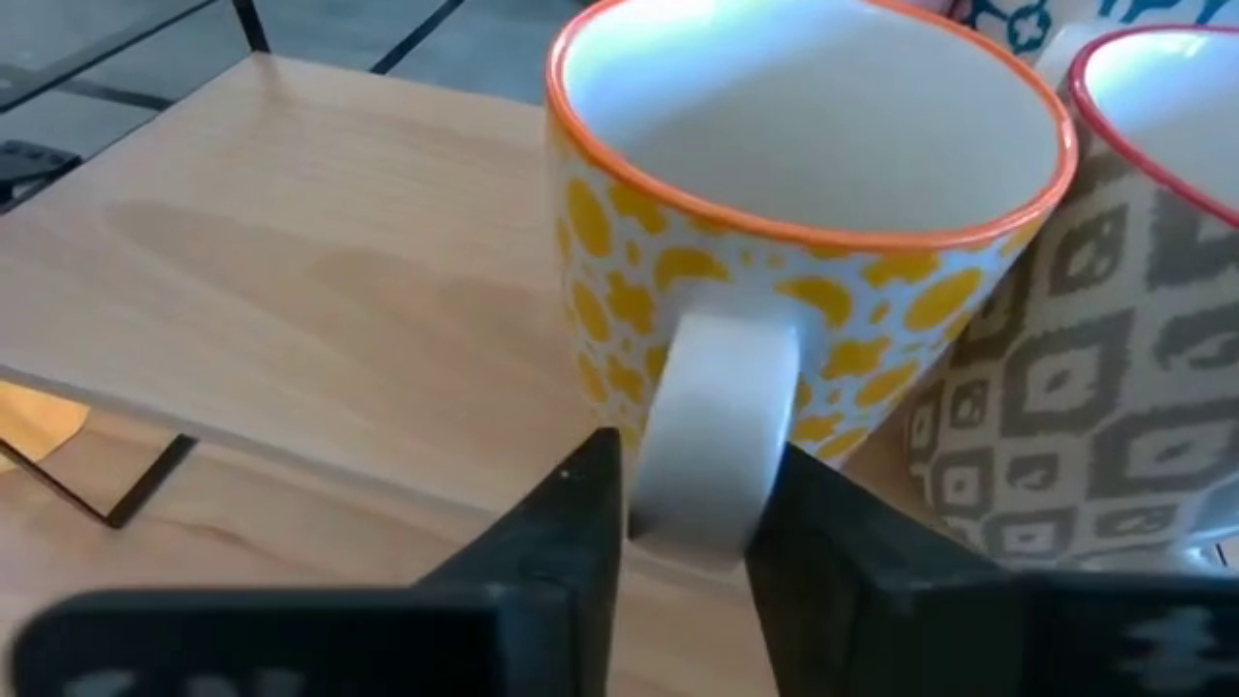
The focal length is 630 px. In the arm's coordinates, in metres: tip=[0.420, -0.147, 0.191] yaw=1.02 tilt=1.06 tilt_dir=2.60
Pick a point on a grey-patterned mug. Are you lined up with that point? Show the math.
Grey-patterned mug: pixel (1085, 332)
Spot straight below the gripper: (679, 457)
Error right in the image ≈ 0.069 m
Error up in the image ≈ 0.015 m
Image right, in the arm's axes = (cos(yaw), sin(yaw)) = (cos(1.02), sin(1.02)) = (0.523, 0.852)
Image up, in the arm's axes = (-sin(yaw), cos(yaw)) = (-0.852, 0.523)
Move = error right × image right + error up × image up = 0.069 × (0.523, 0.852) + 0.015 × (-0.852, 0.523) = (0.023, 0.067) m
Goal = tip + move = (0.420, -0.147) + (0.023, 0.067) = (0.443, -0.080) m
Distance to move = √(0.023² + 0.067²) = 0.071 m
Lined up (within 0.02 m)? 0.071 ≥ 0.02, so no
